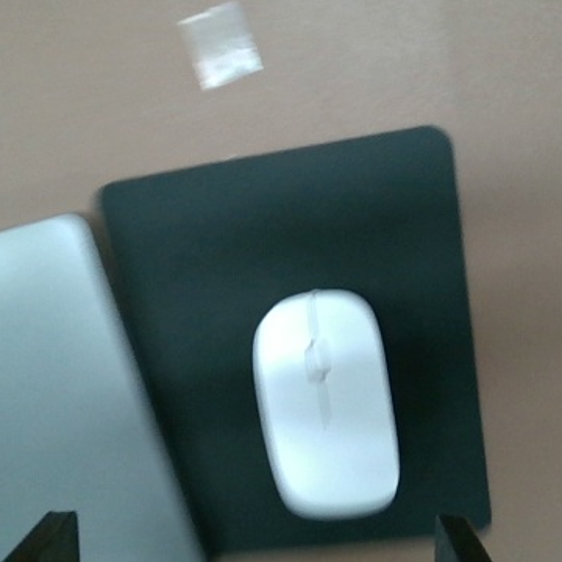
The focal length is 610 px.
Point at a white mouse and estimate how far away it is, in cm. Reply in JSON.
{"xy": [325, 401], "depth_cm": 28.2}
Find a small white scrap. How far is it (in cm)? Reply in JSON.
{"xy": [217, 35], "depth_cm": 25.3}
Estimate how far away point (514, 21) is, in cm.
24.3
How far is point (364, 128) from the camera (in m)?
0.260
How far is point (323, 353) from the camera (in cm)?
28.0
